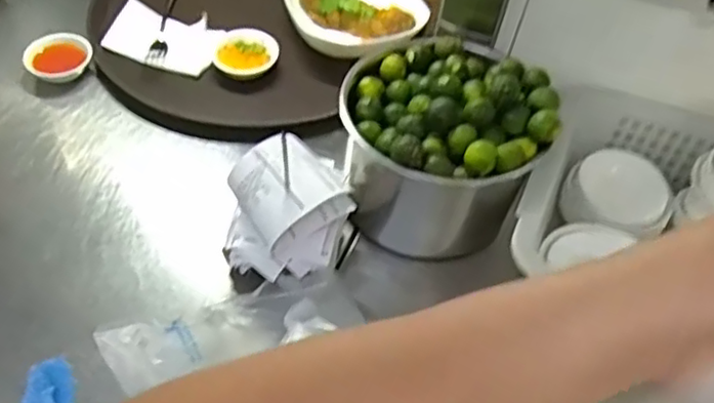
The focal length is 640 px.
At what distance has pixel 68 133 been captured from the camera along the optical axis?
2.170 feet

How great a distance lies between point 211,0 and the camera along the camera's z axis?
0.843m

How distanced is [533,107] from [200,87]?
371 mm

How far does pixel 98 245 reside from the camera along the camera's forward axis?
0.565m

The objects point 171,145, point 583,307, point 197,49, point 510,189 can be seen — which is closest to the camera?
point 583,307

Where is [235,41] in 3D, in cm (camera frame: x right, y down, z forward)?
(-14.3, -18.3, 74.7)

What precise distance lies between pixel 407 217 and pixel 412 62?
0.454 feet

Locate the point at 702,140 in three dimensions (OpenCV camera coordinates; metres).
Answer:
(0.296, -0.049, 0.609)

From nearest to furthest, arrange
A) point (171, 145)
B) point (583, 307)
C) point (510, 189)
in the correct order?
point (583, 307) → point (510, 189) → point (171, 145)

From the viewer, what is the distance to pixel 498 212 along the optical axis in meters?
0.578

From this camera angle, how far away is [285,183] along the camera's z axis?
512 millimetres

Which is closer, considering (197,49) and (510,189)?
(510,189)

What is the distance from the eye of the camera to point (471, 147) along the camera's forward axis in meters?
0.520

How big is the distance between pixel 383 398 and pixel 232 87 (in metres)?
0.587

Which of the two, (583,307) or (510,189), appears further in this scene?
(510,189)

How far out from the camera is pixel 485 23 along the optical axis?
2.041 ft

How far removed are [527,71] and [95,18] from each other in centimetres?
49.3

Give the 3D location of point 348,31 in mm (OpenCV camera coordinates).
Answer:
(-14, -201, 795)

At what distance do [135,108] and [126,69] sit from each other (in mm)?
64

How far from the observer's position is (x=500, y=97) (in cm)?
53.6

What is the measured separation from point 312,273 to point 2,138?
429mm

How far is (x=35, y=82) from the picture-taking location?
0.696 m

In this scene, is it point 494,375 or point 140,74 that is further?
point 140,74
